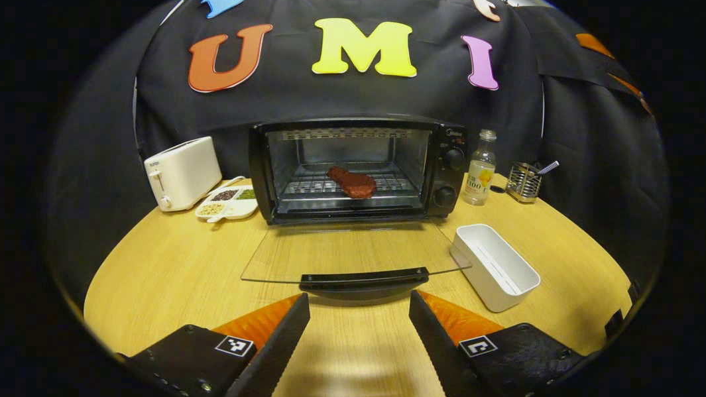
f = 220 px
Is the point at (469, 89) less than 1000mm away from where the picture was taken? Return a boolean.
true
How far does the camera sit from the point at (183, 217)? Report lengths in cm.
36.6cm
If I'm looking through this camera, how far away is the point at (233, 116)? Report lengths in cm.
52.1cm
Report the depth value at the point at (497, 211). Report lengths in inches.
15.3in
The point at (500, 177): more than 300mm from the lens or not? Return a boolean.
true
